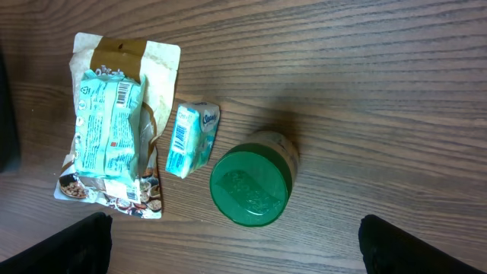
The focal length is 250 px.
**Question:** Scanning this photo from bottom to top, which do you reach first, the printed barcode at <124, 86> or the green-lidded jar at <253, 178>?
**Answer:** the green-lidded jar

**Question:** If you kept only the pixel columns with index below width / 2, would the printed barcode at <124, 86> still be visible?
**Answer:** yes

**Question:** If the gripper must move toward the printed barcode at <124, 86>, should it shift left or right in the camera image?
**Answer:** left

